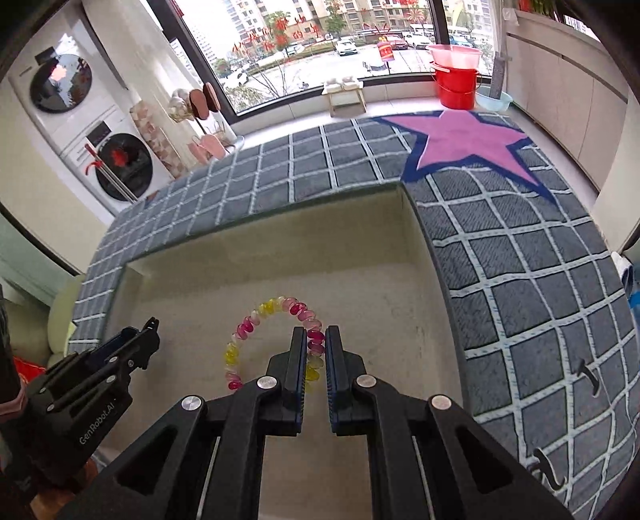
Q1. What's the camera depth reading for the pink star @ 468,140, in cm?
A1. Roughly 20.5 cm.

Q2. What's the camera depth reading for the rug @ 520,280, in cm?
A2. Roughly 12.2 cm.

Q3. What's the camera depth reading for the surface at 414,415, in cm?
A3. Roughly 6.2 cm.

